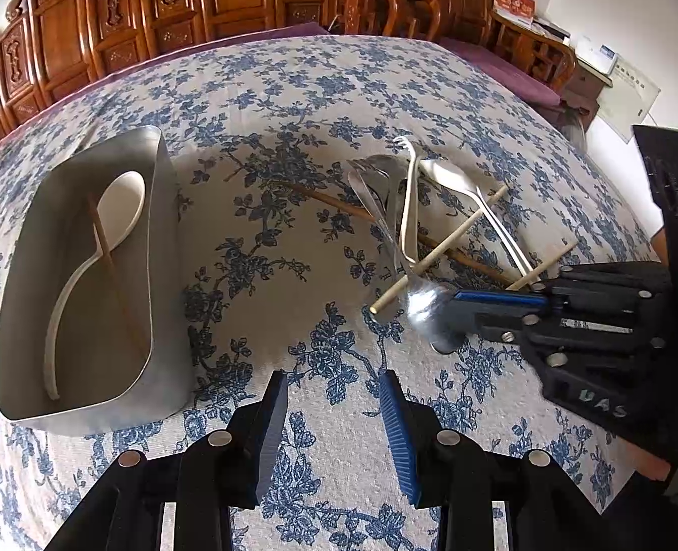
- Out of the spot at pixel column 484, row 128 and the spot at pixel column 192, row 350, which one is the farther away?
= spot at pixel column 484, row 128
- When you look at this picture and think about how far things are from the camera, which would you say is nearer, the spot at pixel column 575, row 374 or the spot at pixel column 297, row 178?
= spot at pixel column 575, row 374
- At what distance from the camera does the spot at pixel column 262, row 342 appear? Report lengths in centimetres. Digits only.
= 16.5
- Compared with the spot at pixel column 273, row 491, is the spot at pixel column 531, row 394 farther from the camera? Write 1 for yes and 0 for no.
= 1
